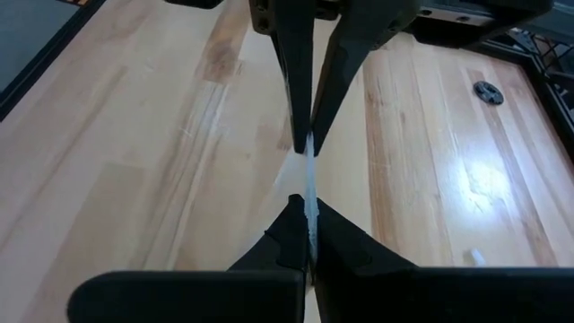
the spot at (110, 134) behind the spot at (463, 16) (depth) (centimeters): 16
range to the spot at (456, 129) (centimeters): 42
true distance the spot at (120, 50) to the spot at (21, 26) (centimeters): 12
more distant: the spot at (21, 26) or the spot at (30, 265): spot at (21, 26)
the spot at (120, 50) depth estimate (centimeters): 37
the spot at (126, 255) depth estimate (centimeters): 25
